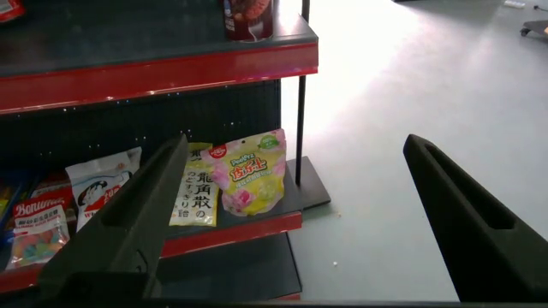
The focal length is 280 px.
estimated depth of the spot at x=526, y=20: 266.8 centimeters
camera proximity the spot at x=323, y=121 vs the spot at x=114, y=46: The spot at x=114, y=46
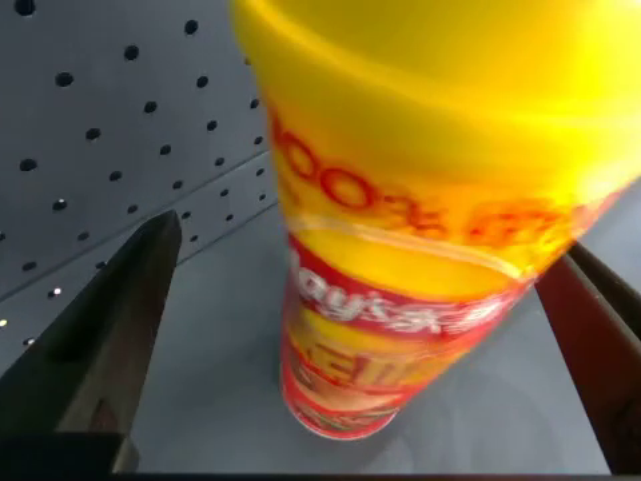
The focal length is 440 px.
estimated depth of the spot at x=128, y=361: 8.9 centimeters
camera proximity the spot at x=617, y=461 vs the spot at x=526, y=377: The spot at x=617, y=461
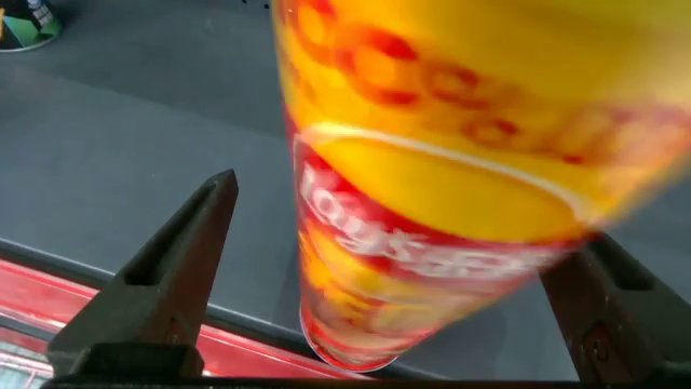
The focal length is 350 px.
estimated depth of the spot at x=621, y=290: 7.7 centimeters
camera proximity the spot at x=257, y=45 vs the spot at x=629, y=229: The spot at x=629, y=229
